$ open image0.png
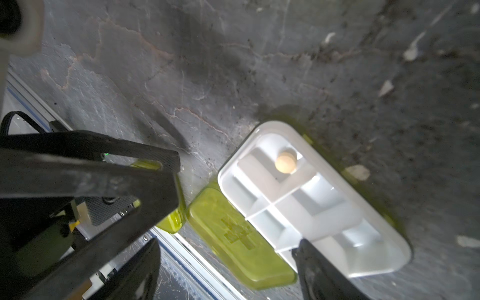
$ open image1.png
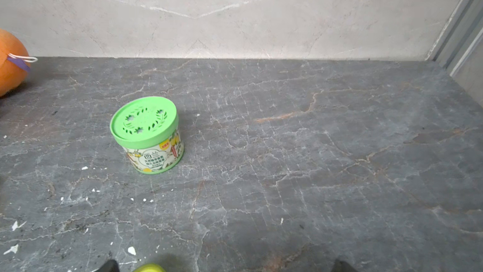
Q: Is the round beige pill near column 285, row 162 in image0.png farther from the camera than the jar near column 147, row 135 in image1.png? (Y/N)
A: N
